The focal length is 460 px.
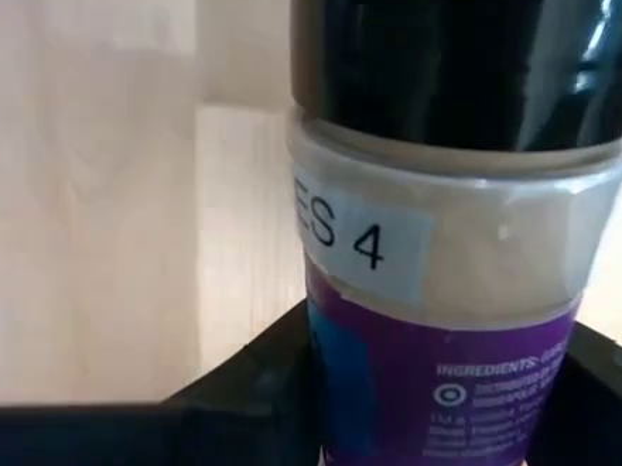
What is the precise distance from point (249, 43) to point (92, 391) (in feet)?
0.48

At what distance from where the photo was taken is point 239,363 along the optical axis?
0.235ft

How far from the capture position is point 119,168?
0.17 metres

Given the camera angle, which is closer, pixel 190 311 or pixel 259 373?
pixel 259 373

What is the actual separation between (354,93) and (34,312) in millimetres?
177

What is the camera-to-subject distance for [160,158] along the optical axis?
0.537 ft

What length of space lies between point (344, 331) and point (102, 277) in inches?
5.49

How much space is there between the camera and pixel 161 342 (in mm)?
185

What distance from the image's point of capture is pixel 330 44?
0.163 feet

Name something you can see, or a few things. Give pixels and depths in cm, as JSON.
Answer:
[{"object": "black-lidded jar", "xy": [454, 250], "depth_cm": 5.0}]

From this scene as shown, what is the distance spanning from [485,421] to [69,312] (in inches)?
6.53

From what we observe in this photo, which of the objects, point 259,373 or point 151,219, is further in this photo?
point 151,219

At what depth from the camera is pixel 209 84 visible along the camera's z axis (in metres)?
0.16

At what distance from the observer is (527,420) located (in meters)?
0.07

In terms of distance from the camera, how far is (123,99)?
6.23 inches

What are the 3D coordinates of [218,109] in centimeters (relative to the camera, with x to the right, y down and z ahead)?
(-3.0, -4.1, 15.8)

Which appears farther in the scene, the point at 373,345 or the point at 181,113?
the point at 181,113

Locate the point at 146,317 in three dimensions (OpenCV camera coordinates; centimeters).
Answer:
(-6.2, 3.2, 18.2)
